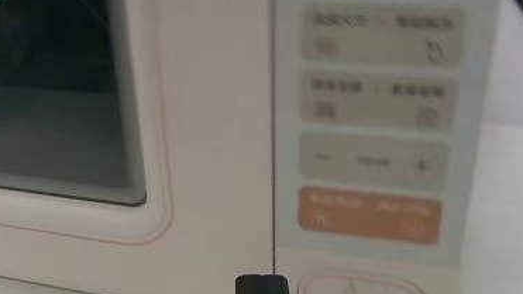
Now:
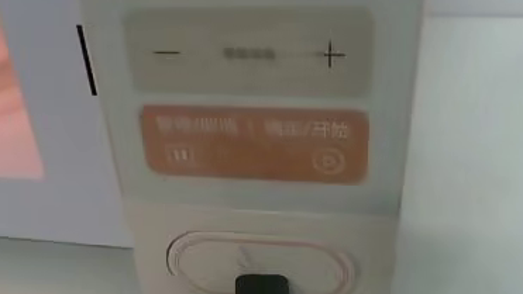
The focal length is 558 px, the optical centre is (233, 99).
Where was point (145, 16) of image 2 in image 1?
[314, 135]
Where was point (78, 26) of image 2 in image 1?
[270, 136]
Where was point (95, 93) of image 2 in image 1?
[270, 175]
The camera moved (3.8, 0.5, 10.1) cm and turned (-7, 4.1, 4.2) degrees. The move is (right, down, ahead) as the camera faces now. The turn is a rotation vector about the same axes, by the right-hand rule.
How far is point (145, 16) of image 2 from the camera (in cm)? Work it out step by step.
In image 1: (314, 135)
Lens distortion: small
Corrected for the turn = (314, 135) rotated by (7, -4.1, -4.2) degrees = (273, 62)
Shift in x = 273 - 145 = 128 px
Pixels from centre = 273 - 233 = 40 px
Depth = (focal length * move right - pixels from centre * move ahead) / shift = (558 * 3.8 - 40 * 10.1) / 128 = (2120.4 - 404) / 128 = 1716.4 / 128 = 13.4 cm
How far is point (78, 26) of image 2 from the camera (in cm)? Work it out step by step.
In image 1: (270, 136)
Lens distortion: small
Corrected for the turn = (270, 136) rotated by (7, -4.1, -4.2) degrees = (230, 66)
Shift in x = 230 - 78 = 152 px
Pixels from centre = 230 - 233 = -3 px
Depth = (focal length * move right - pixels from centre * move ahead) / shift = (558 * 3.8 - (-3) * 10.1) / 152 = (2120.4 - (-30.3)) / 152 = 2150.7 / 152 = 14.1 cm
